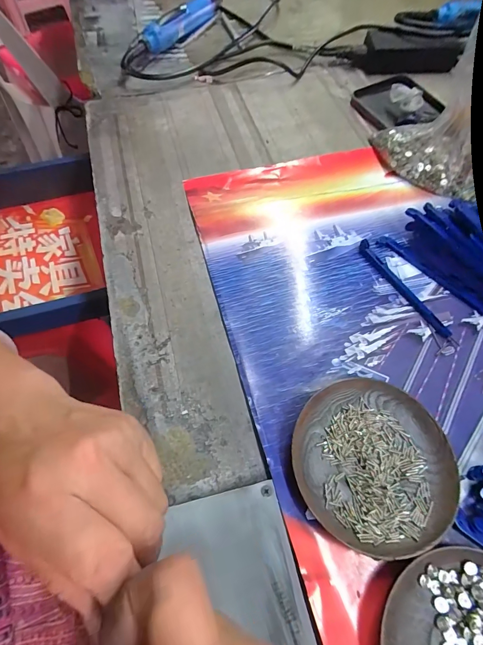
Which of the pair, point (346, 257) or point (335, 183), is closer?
point (346, 257)

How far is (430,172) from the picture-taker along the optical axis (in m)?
0.391

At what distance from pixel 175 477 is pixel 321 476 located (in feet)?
0.353

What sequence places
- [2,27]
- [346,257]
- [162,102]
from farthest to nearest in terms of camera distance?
[2,27], [162,102], [346,257]

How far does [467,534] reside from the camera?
22.9 cm

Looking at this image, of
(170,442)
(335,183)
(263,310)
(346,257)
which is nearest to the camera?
(170,442)

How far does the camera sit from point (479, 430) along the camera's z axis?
0.268 metres

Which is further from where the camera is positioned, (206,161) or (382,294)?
(206,161)

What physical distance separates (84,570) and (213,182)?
0.376 m

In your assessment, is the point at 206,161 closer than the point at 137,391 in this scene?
No

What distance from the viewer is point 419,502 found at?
23.5 centimetres

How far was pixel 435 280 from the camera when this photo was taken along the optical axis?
340mm

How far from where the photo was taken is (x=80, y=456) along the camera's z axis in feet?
0.473

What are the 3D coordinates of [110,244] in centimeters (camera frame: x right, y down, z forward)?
(-13.8, -8.3, 35.2)

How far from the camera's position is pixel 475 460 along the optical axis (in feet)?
0.843

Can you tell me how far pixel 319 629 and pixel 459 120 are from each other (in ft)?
1.574

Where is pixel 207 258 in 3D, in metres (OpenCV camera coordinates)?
(-0.035, -0.066, 0.344)

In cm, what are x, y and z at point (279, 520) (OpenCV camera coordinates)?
(2.6, 13.7, 23.0)

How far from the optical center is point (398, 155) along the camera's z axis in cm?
40.3

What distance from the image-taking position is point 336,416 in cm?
26.2

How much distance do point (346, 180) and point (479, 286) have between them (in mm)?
188

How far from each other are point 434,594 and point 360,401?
12.5 centimetres

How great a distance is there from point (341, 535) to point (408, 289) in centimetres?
22.8
